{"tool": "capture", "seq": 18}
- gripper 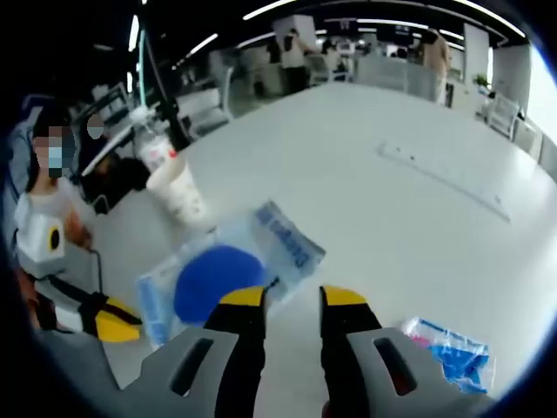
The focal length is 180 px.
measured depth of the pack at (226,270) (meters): 0.171
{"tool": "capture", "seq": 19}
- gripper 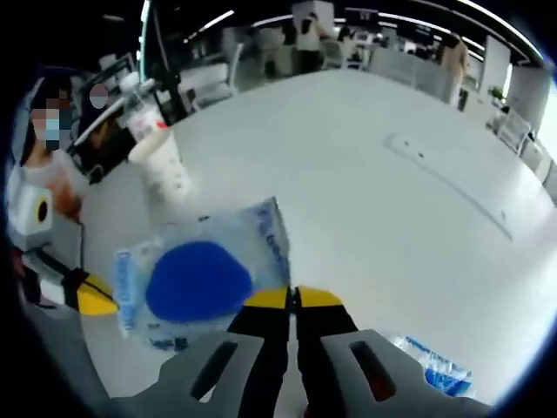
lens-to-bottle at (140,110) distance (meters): 0.165
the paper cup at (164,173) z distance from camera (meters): 0.177
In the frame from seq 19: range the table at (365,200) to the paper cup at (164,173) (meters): 0.228
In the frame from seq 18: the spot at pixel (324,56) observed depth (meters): 2.009
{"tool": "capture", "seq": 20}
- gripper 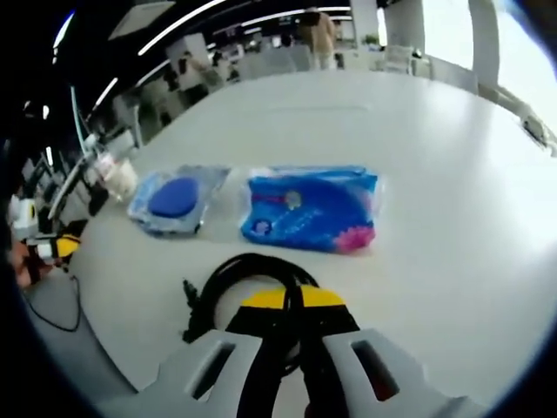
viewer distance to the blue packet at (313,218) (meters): 0.178
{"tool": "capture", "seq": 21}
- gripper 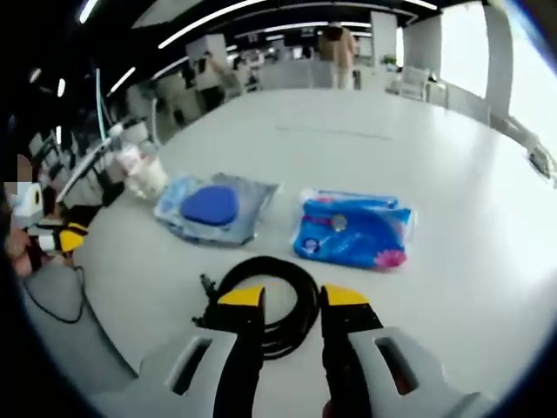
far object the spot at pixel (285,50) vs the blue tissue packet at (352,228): spot at pixel (285,50)
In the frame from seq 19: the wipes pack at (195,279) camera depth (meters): 0.136
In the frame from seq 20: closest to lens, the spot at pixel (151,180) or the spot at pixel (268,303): spot at pixel (268,303)
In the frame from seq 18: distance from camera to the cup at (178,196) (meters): 0.198
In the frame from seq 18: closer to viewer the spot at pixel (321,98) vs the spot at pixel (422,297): spot at pixel (422,297)
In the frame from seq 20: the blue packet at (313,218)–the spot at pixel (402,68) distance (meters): 3.323
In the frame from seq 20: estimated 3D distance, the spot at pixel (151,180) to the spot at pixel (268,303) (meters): 0.327
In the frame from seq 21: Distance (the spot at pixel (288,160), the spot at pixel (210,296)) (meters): 0.264
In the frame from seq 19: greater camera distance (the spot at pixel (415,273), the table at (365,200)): table at (365,200)
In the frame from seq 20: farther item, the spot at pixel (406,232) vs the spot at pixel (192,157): spot at pixel (192,157)
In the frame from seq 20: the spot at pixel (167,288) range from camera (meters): 0.158
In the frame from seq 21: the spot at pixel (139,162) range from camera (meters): 0.283
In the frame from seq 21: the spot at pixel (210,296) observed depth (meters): 0.169
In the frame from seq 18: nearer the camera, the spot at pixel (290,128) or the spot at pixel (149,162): spot at pixel (149,162)
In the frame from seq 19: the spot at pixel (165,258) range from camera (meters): 0.150
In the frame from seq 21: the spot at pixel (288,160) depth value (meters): 0.340
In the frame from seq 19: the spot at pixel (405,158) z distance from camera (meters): 0.230
